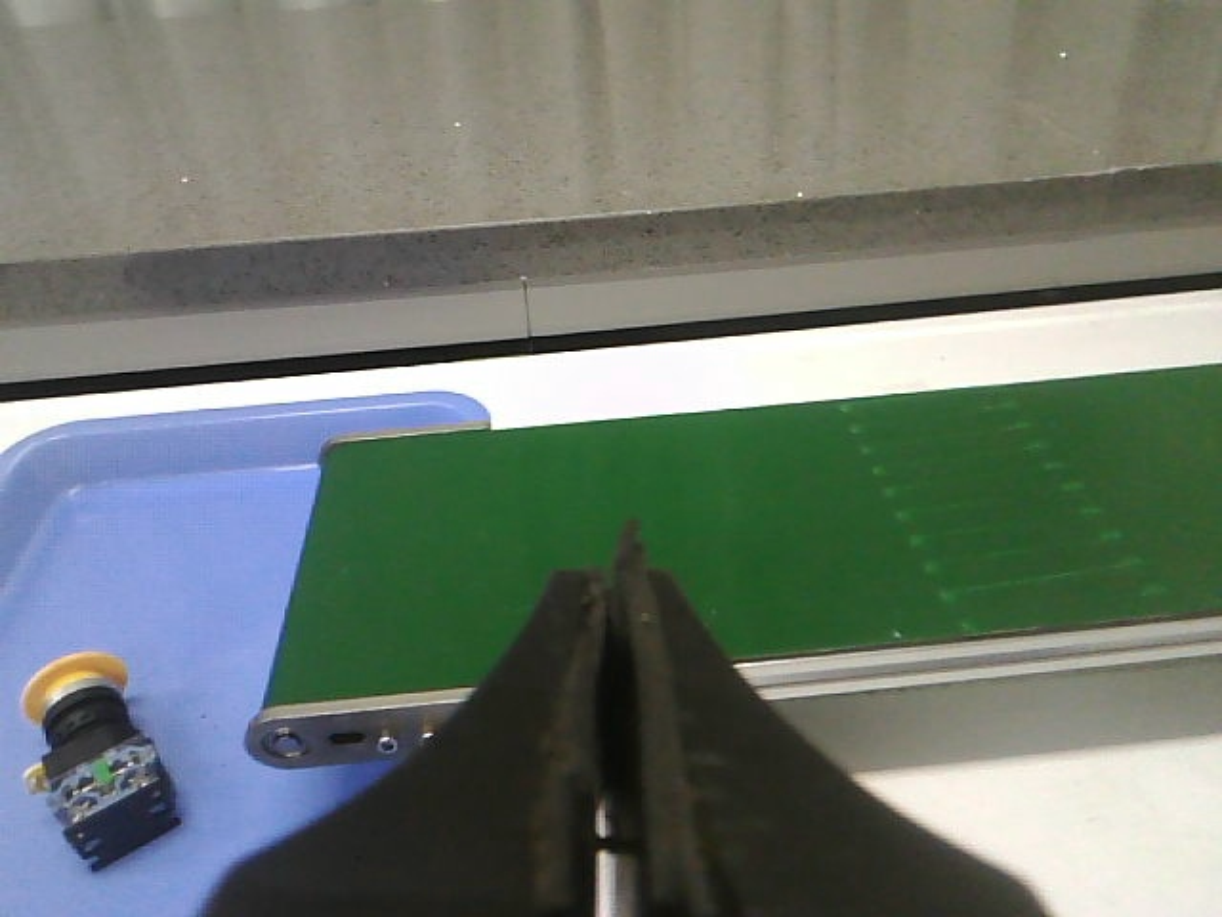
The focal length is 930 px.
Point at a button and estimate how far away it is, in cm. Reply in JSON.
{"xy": [84, 751], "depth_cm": 34.9}
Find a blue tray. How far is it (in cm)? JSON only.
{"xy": [191, 553], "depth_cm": 47.5}
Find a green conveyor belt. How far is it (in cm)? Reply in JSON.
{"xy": [764, 533], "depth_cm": 37.5}
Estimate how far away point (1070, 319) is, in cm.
61.0
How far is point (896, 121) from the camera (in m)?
0.683
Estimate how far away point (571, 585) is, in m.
0.114
